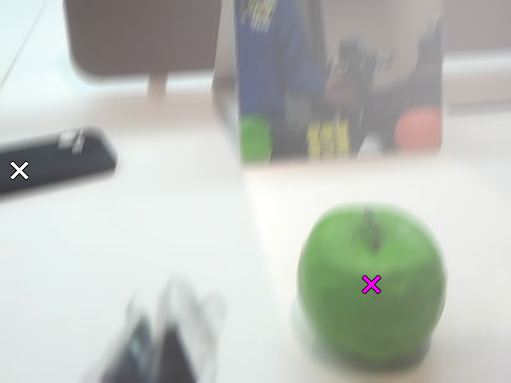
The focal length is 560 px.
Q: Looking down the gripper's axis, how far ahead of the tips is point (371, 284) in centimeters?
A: That'd be 14.3 centimeters.
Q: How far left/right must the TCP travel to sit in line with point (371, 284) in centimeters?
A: I'd say 8.9 centimeters to the right.
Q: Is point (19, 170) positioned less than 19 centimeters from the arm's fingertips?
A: nope
